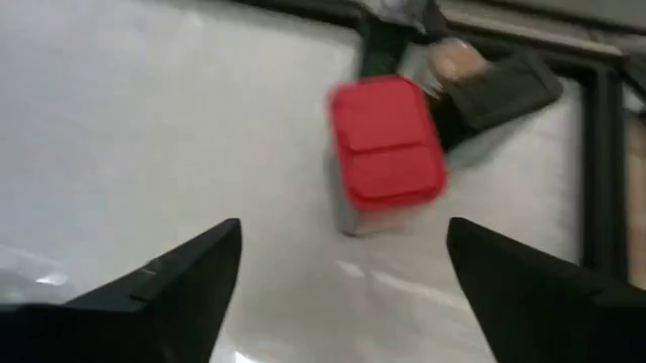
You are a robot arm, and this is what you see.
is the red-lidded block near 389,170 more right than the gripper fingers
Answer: Yep
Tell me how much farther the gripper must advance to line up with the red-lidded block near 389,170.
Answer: 1.5in
